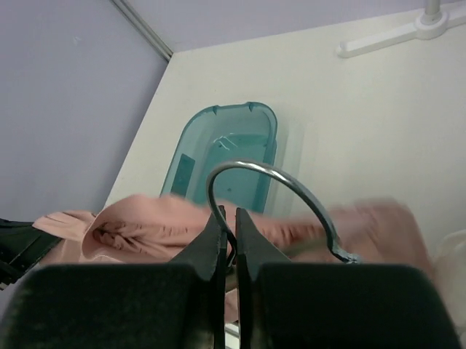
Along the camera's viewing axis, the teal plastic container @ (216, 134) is 738 mm out.
